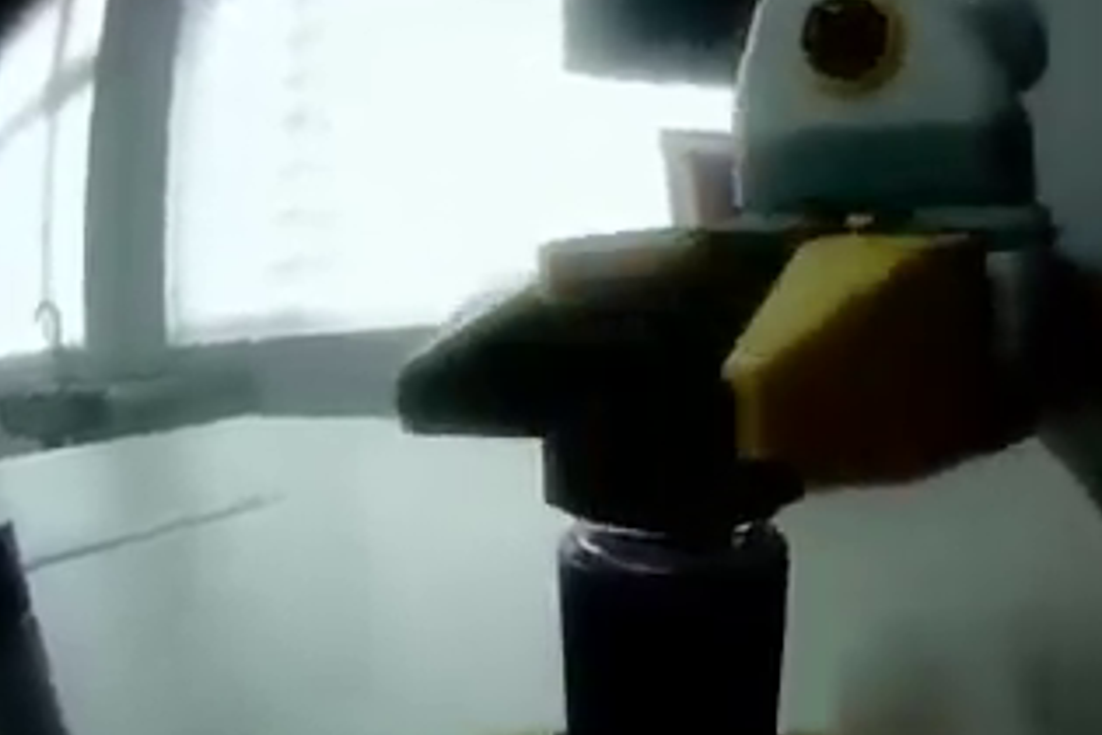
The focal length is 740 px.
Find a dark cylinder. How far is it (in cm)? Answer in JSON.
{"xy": [673, 624], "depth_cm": 9.4}
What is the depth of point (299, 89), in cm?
164.8
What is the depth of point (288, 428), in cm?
100.5
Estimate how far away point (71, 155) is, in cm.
215.3
